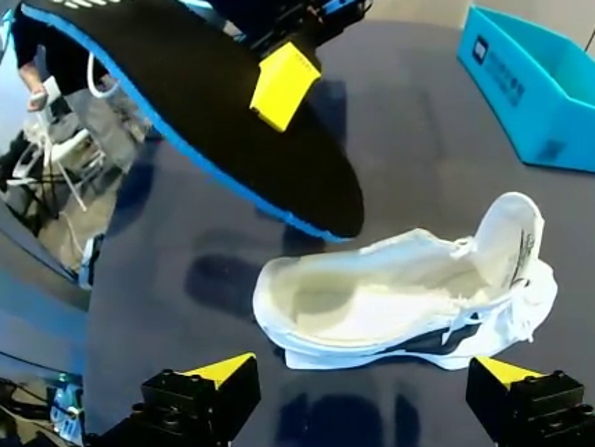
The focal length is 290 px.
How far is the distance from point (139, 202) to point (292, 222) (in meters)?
0.376

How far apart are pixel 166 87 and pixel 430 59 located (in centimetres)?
62.4

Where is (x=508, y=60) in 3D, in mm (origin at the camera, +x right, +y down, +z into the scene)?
(324, -288, 338)

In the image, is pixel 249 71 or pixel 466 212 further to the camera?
pixel 466 212

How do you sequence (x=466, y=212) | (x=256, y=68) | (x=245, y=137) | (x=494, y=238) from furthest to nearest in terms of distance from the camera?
(x=466, y=212), (x=494, y=238), (x=256, y=68), (x=245, y=137)

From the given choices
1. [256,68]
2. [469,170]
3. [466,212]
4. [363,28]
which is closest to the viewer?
[256,68]

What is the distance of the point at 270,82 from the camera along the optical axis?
124 mm

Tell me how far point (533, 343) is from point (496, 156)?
0.910 feet

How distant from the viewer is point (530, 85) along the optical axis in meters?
0.296

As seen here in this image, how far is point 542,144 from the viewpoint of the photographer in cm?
30.2

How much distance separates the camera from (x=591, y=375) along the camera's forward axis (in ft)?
0.569

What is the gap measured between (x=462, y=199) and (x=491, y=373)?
0.302 meters

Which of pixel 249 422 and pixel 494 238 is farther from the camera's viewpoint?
pixel 249 422

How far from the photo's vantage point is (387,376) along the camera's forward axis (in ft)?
0.777

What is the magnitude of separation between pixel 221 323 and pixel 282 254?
10.1 centimetres

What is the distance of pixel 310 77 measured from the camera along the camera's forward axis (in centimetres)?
13.4

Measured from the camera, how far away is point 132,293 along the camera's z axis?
0.326m

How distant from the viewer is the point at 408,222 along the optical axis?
1.047ft

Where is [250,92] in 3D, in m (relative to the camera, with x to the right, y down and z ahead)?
(-0.023, -0.059, 0.123)

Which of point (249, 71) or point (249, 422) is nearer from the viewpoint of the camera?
point (249, 71)

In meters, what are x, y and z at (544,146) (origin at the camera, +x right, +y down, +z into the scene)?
(0.348, -0.126, 0.304)

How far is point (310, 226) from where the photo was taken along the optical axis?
4.83 inches

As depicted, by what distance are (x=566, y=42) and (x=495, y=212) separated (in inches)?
28.12
